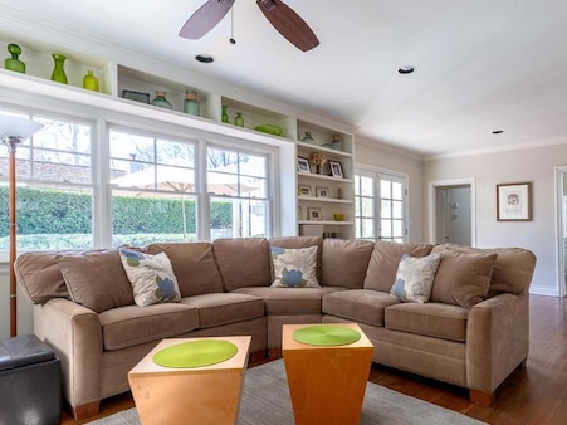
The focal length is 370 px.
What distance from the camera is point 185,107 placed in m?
3.61

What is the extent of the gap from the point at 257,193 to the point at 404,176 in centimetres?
306

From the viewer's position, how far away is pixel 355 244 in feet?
11.4

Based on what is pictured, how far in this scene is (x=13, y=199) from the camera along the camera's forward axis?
2.70m

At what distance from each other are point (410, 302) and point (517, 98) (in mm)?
2566

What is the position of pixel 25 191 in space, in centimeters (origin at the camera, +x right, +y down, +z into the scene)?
(-188, -15, 302)

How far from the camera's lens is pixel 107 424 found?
209cm

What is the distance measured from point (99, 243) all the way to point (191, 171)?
1085mm

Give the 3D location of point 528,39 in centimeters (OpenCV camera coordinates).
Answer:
(174, -123, 246)

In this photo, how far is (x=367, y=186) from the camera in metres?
5.68

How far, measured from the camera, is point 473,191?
6.01 meters

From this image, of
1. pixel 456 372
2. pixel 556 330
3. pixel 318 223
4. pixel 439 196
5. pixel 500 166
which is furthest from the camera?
pixel 439 196

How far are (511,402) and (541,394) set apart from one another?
265mm

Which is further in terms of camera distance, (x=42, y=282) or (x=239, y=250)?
(x=239, y=250)

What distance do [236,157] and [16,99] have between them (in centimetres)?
194

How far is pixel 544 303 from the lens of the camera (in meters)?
4.54

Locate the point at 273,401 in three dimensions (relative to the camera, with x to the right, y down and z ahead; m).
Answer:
(-0.05, 1.13, 2.22)

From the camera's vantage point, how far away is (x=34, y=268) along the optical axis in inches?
103

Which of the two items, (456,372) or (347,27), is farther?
(347,27)

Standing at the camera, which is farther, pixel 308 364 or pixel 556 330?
pixel 556 330

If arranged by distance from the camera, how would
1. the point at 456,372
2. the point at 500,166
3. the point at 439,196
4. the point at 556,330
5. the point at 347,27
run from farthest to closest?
the point at 439,196, the point at 500,166, the point at 556,330, the point at 347,27, the point at 456,372

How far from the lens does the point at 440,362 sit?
7.25 ft

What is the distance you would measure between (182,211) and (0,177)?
1.38 meters
